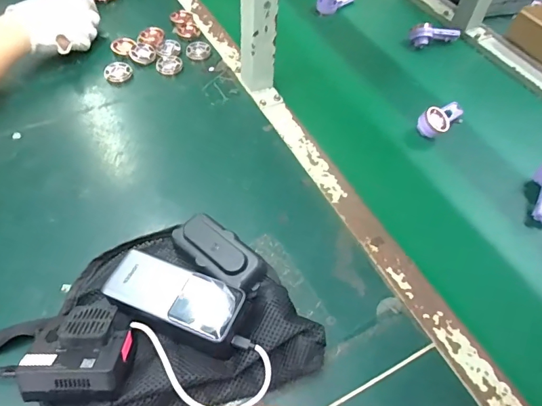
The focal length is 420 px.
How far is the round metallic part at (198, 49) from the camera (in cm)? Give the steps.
Endpoints: (185, 50), (211, 50)
True size ≈ 4.2 cm
Apparent size = 211 - 185 = 26 px
Depth = focal length * true size / apparent size = 420 * 4.2 / 26 = 67.8 cm
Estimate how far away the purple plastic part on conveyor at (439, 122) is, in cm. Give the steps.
Endpoints: (418, 132), (459, 105)
True size ≈ 7.2 cm
Apparent size = sqrt((459 - 418)^2 + (132 - 105)^2) = 49 px
Depth = focal length * true size / apparent size = 420 * 7.2 / 49 = 61.7 cm
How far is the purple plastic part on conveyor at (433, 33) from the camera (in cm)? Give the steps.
Endpoints: (409, 41), (460, 30)
True size ≈ 9.3 cm
Apparent size = sqrt((460 - 409)^2 + (41 - 30)^2) = 52 px
Depth = focal length * true size / apparent size = 420 * 9.3 / 52 = 75.1 cm
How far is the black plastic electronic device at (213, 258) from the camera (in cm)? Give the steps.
Endpoints: (181, 225), (261, 280)
True size ≈ 10.2 cm
Apparent size = sqrt((261 - 181)^2 + (280 - 225)^2) = 97 px
Depth = focal length * true size / apparent size = 420 * 10.2 / 97 = 44.2 cm
